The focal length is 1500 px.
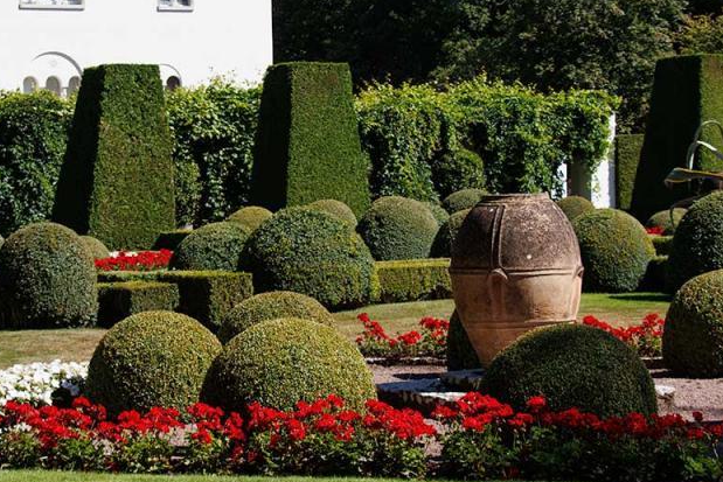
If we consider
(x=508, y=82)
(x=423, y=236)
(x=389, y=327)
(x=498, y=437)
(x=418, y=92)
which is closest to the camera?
(x=498, y=437)

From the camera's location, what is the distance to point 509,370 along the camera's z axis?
9769 mm

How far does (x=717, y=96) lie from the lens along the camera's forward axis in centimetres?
2880

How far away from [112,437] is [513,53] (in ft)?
121

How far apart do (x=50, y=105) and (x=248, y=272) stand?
1235cm

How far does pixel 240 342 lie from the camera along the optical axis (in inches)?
389

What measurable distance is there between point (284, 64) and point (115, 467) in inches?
685

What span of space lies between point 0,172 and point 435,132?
9.12 metres

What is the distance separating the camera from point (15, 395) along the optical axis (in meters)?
11.0

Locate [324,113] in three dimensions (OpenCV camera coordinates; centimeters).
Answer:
(-65, -221, 2604)

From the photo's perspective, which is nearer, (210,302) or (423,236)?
(210,302)

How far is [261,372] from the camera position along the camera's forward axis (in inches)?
379

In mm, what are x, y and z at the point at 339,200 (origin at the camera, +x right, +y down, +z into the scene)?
(-383, -705, 25892)

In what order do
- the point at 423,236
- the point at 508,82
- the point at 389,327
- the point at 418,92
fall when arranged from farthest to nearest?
the point at 508,82 > the point at 418,92 > the point at 423,236 > the point at 389,327

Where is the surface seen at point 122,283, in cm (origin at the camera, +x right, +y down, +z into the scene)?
(-285, 50, 1778)

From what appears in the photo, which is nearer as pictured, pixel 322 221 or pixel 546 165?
pixel 322 221

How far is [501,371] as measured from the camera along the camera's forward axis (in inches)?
387

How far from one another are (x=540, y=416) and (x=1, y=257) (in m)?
9.45

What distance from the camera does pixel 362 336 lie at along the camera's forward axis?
48.5 ft

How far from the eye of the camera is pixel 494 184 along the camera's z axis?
33.6m

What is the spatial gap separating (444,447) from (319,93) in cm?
1765

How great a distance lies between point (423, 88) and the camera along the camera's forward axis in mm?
33335

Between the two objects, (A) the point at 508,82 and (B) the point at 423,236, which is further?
(A) the point at 508,82
